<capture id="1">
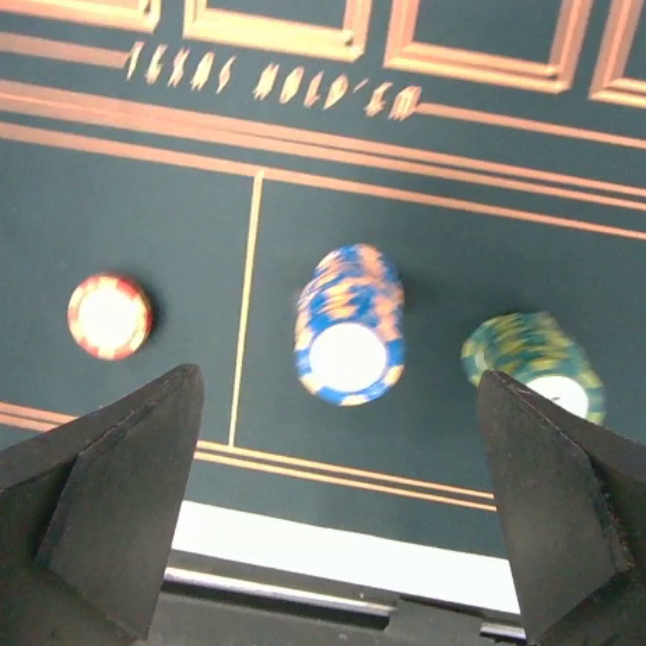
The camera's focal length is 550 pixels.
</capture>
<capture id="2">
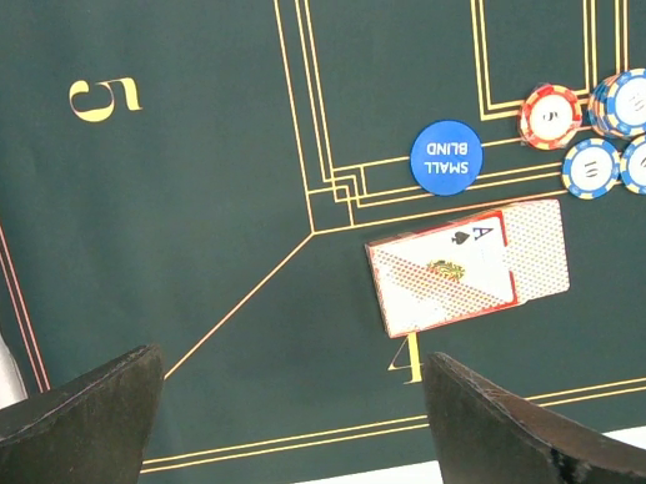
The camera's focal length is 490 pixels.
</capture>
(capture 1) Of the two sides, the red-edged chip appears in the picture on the left.
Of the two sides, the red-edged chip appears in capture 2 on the right.
